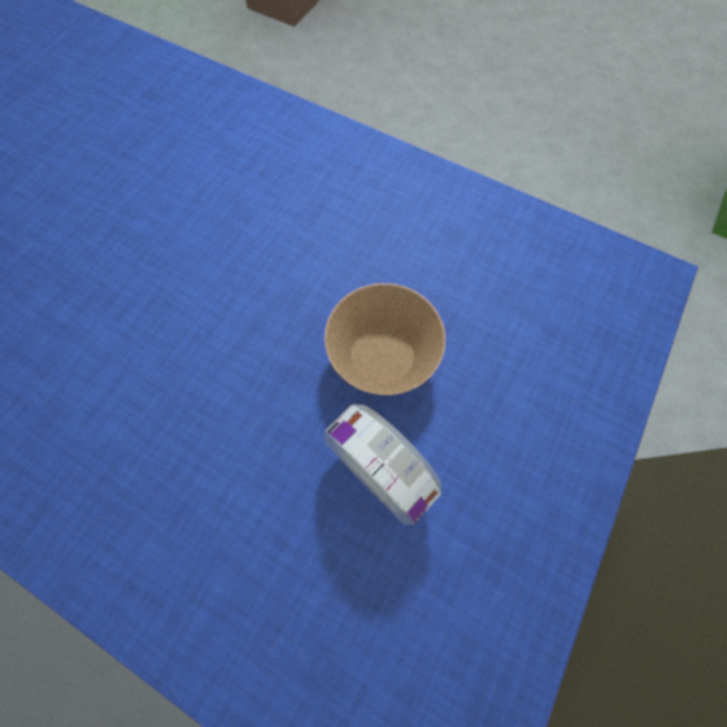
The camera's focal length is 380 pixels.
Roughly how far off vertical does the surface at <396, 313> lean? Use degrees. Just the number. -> 23
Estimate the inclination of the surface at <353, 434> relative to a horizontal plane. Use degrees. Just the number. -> 33
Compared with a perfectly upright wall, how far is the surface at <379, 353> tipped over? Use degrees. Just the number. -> 90
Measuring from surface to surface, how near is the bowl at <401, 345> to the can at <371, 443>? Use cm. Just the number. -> 1.1
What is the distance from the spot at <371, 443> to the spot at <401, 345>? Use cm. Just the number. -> 12.5
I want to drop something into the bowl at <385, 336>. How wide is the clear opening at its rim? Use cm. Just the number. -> 8.9
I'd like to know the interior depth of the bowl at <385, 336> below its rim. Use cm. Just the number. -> 4.1
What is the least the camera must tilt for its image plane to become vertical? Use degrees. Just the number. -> 71
